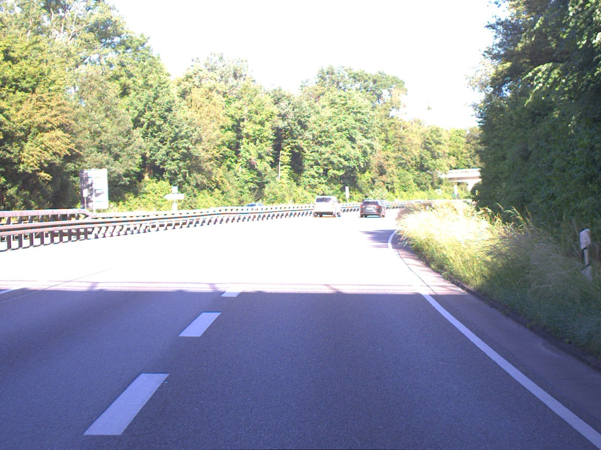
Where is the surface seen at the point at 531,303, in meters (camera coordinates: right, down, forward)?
(2.98, 1.02, 16.63)

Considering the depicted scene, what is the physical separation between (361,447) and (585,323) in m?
5.74

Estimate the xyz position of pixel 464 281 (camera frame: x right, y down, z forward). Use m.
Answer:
(3.09, 1.07, 24.26)

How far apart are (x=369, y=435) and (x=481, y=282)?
46.0ft

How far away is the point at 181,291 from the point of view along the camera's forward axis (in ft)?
68.9

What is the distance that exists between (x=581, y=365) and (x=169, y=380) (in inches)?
156

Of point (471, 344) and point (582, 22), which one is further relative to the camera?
point (582, 22)

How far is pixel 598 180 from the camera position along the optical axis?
28.7 metres

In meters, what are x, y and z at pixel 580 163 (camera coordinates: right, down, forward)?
(6.76, -1.47, 30.97)

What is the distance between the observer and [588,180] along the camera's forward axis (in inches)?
1133

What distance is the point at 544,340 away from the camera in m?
14.3

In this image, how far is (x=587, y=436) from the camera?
8.50 m

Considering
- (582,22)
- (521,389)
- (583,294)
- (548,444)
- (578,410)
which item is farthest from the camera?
(582,22)

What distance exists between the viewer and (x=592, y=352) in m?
12.5

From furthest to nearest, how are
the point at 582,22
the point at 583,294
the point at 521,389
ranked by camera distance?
the point at 582,22 > the point at 583,294 > the point at 521,389

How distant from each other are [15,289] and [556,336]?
10193 mm

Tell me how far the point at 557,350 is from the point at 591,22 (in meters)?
14.1

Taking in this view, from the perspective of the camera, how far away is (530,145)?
1709 inches

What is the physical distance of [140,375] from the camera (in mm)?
11227

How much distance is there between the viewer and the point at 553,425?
900 cm

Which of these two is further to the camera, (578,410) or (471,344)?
(471,344)

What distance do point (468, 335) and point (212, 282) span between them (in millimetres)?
9234
